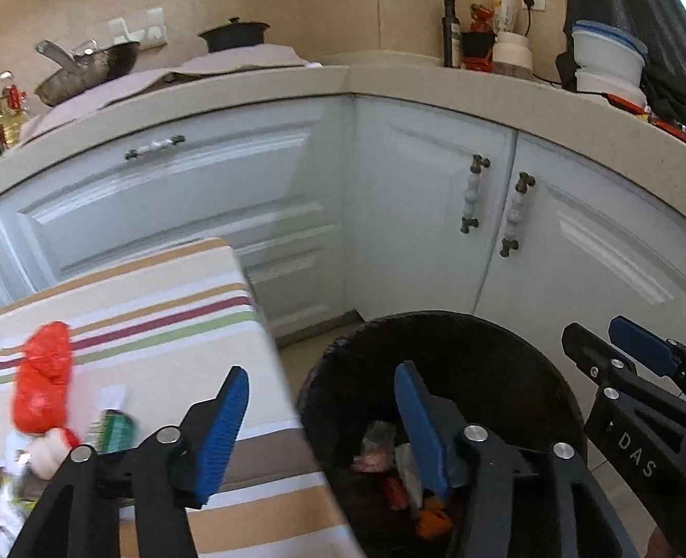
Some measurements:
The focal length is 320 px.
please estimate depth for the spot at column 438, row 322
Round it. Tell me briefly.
It's 13 inches away.

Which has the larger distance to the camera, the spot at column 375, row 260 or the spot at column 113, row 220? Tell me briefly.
The spot at column 375, row 260 sits farther back.

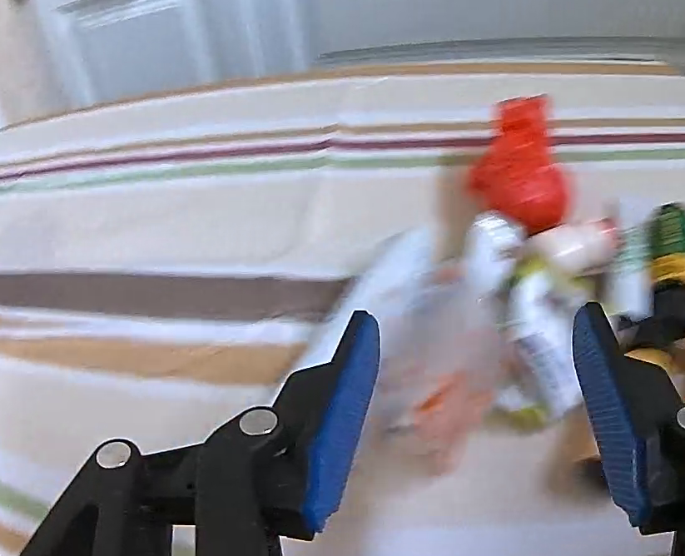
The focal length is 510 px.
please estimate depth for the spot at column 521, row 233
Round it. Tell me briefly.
It's 9 inches away.

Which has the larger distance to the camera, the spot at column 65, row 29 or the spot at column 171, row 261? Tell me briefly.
The spot at column 65, row 29 sits farther back.

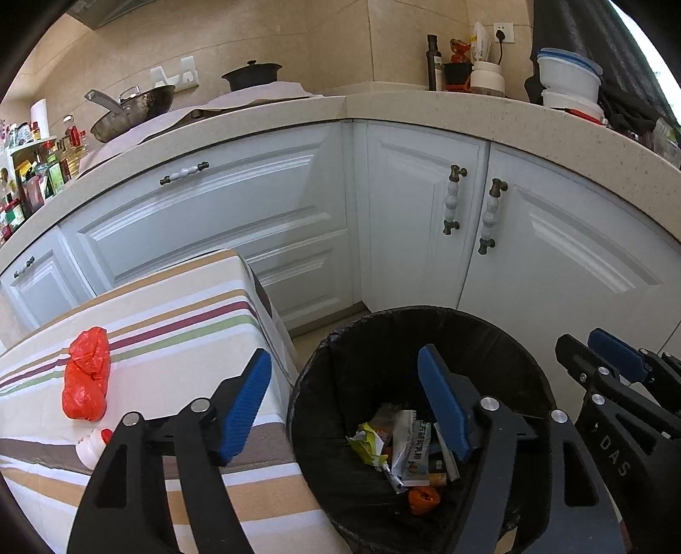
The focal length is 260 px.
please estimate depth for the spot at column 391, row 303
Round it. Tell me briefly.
It's 29 inches away.

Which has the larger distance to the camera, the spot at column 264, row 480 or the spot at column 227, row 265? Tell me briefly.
The spot at column 227, row 265 sits farther back.

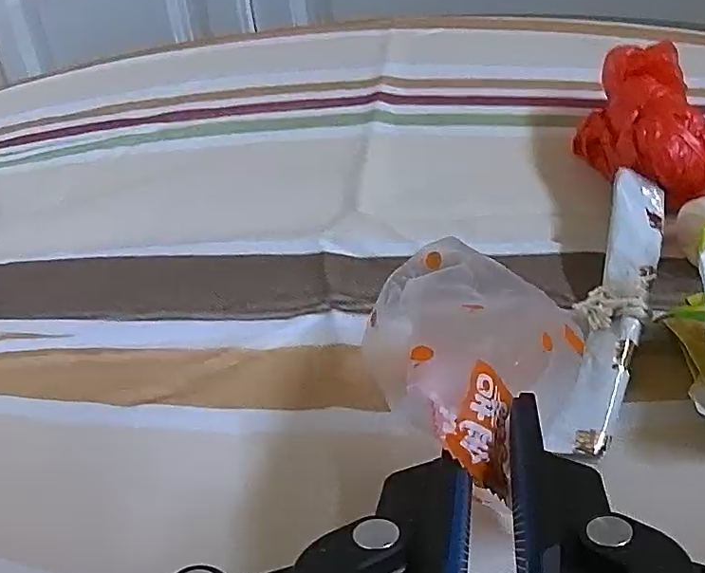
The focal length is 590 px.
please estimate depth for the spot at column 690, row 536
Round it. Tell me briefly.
It's 5 inches away.

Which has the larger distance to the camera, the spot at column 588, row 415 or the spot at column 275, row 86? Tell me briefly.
The spot at column 275, row 86 sits farther back.

